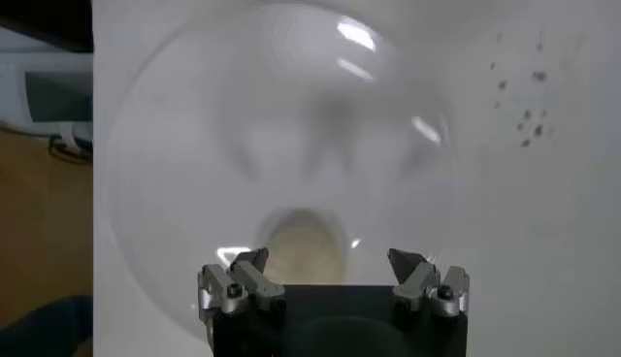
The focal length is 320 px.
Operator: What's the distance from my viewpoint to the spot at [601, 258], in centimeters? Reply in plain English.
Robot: The camera is separated from the spot at [601, 258] by 33.1 cm.
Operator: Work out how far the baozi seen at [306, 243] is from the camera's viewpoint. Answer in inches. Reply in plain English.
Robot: The baozi seen at [306, 243] lies at roughly 12.3 in from the camera.
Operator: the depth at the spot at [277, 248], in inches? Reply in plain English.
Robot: Measured from the camera, the spot at [277, 248] is 12.2 in away.
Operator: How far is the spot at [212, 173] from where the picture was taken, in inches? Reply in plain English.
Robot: The spot at [212, 173] appears at a camera distance of 12.0 in.
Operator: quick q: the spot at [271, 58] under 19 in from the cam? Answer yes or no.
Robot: Yes.
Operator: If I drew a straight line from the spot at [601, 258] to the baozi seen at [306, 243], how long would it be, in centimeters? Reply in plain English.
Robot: The spot at [601, 258] and the baozi seen at [306, 243] sit about 31.0 cm from each other.
